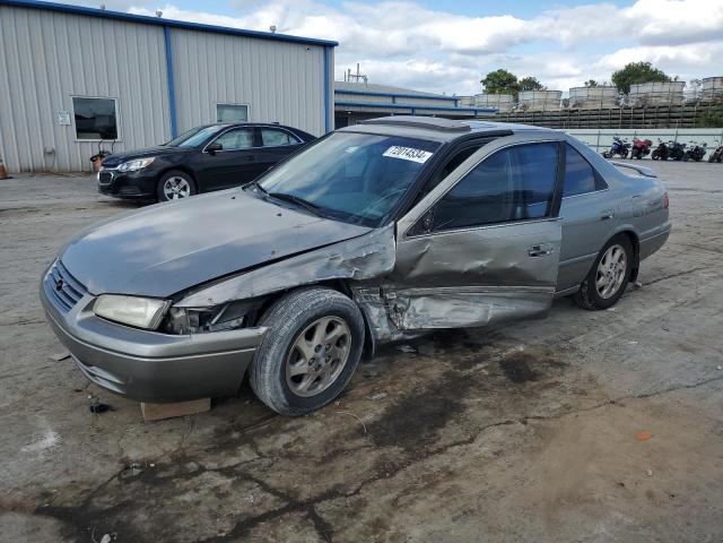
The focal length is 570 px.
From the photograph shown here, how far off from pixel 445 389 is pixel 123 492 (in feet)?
6.22

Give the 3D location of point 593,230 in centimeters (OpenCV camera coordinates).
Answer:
(185, -33, 457)

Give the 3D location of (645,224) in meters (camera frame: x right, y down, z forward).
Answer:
(2.56, -0.42, 5.18)

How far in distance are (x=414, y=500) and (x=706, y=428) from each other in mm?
1832

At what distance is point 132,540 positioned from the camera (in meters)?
2.28

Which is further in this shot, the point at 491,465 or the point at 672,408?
the point at 672,408

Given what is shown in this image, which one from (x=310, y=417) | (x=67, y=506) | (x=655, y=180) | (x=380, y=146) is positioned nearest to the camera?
(x=67, y=506)

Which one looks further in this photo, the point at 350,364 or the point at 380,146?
the point at 380,146

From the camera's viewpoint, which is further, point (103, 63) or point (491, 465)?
point (103, 63)

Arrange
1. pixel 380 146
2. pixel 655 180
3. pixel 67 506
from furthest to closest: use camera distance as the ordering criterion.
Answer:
pixel 655 180 → pixel 380 146 → pixel 67 506

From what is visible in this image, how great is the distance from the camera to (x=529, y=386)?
3.67 meters

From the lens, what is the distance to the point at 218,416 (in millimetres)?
3195

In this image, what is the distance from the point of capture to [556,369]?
12.9 ft

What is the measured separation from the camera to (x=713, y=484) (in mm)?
2725

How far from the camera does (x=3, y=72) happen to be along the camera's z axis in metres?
14.2

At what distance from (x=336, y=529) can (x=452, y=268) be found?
179cm

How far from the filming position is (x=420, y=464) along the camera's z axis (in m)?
2.82

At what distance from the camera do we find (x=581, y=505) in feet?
8.43

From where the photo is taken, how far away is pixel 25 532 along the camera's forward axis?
2312 mm

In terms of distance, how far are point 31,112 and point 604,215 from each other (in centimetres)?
1499

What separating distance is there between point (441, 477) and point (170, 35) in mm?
16622

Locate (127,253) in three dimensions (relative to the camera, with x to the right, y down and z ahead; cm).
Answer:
(-127, -9, 310)

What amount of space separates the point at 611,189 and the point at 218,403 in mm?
3594
